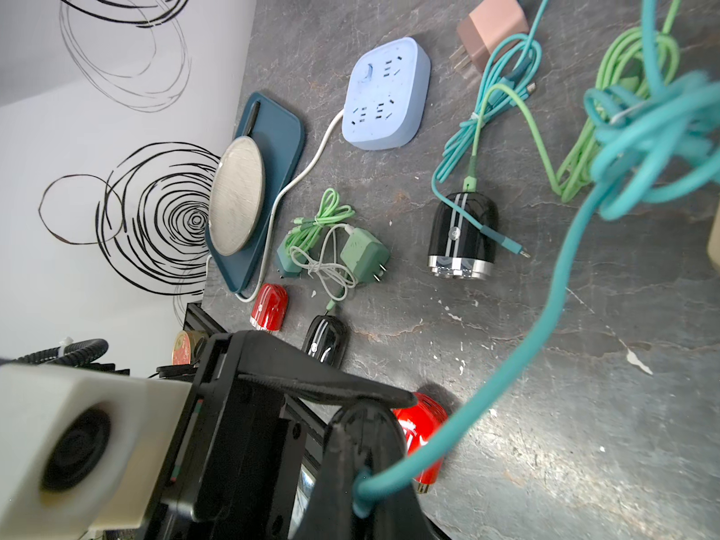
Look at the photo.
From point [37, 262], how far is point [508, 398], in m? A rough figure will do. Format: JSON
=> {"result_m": 0.75}
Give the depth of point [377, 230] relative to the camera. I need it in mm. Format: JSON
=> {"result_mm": 351}
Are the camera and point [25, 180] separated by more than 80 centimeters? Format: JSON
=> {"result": false}
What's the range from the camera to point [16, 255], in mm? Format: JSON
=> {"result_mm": 513}
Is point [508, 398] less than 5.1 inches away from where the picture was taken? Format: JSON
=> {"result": false}
